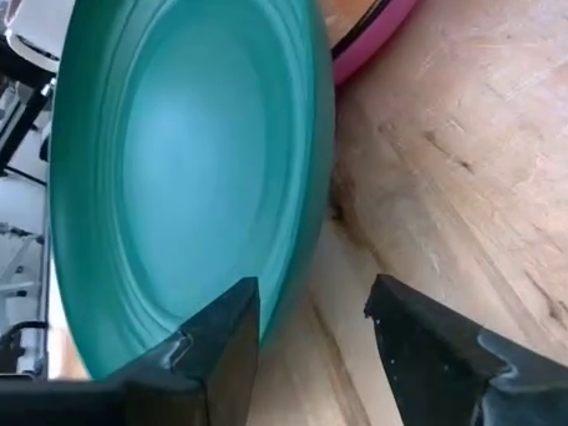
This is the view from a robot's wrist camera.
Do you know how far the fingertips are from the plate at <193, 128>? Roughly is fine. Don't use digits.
thirteen centimetres
